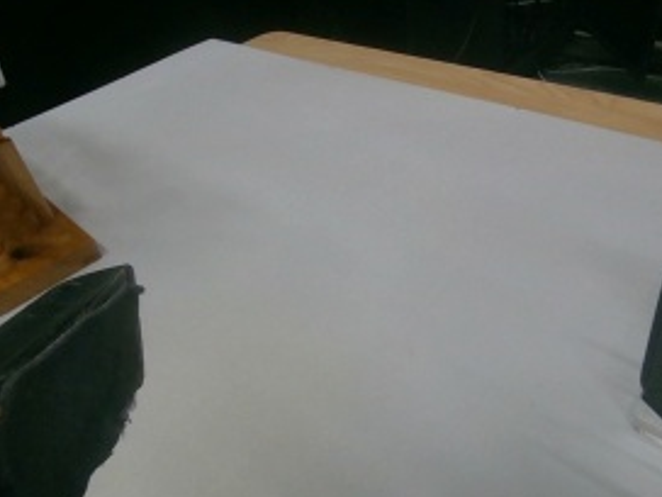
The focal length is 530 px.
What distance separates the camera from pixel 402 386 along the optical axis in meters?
0.235

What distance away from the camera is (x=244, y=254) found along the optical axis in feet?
1.050

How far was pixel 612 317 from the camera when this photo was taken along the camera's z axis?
248 mm

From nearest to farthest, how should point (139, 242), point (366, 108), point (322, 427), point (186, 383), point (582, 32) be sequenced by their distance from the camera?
point (322, 427), point (186, 383), point (139, 242), point (366, 108), point (582, 32)

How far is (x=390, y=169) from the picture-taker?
372mm

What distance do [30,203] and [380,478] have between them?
0.282 meters

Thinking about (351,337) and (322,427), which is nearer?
(322,427)

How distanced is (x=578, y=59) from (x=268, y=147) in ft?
6.156

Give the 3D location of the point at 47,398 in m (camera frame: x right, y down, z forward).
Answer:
(-0.034, 0.018, 0.063)

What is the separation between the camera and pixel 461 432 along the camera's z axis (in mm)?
214

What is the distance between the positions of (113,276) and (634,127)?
1.430ft

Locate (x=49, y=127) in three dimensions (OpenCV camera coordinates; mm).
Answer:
(-266, -114, 503)

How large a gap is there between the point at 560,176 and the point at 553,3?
1729 mm

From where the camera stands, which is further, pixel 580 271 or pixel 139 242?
pixel 139 242

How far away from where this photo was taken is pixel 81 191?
40.3cm

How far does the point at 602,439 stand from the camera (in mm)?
203

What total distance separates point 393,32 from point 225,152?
1312 millimetres

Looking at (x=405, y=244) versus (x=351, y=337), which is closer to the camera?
(x=351, y=337)

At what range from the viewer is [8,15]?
0.920 meters

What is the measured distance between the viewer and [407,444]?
213 mm

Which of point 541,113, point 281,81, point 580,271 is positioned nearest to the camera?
point 580,271

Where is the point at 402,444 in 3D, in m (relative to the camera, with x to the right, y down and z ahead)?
(0.029, 0.080, 0.213)

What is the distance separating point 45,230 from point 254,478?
0.227 meters
